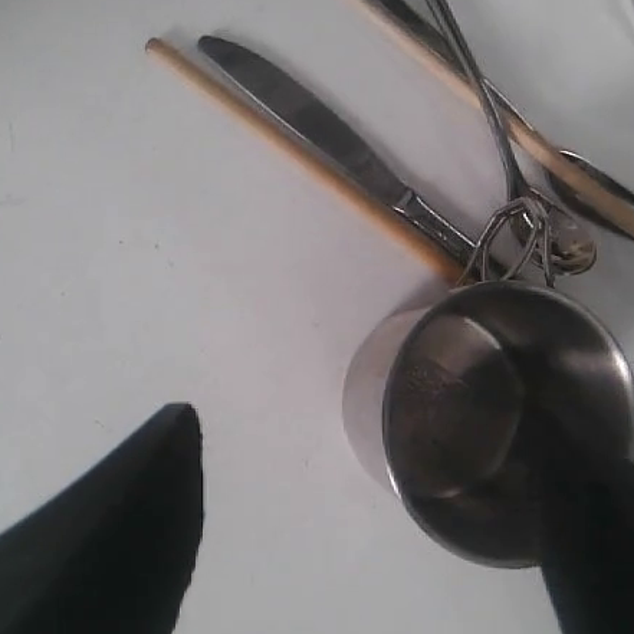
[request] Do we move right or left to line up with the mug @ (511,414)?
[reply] right
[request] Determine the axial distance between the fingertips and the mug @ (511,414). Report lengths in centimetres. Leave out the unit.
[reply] 14.6
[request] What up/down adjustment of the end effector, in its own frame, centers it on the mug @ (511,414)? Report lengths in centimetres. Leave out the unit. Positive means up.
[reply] -8.5
